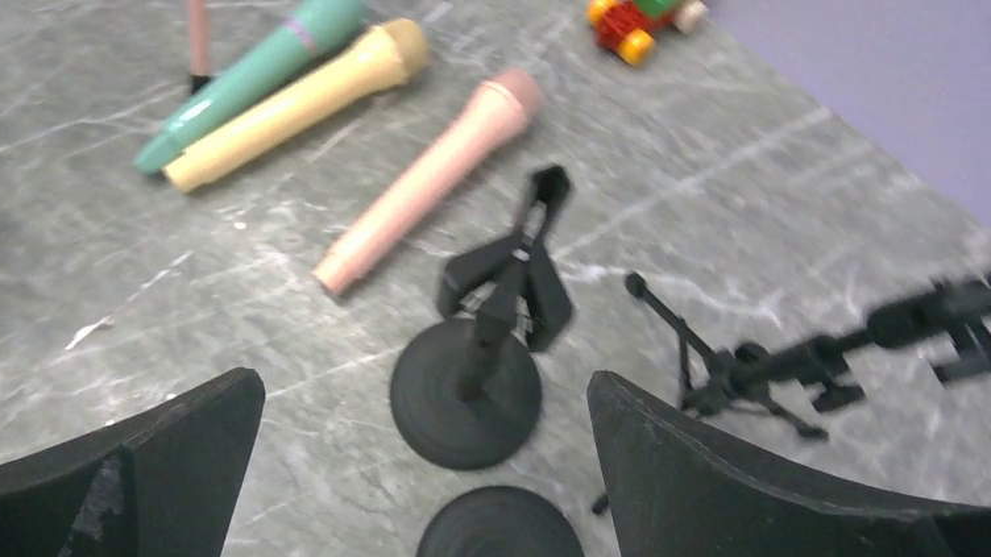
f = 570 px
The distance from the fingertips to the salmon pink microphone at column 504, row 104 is 35.2 cm.
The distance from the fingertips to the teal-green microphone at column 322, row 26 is 42.4 cm.
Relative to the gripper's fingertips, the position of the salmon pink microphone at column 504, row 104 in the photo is higher.
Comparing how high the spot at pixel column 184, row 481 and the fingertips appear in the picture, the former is lower.
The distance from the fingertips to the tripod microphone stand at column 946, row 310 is 19.1 cm.
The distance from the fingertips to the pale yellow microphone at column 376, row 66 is 38.5 cm.
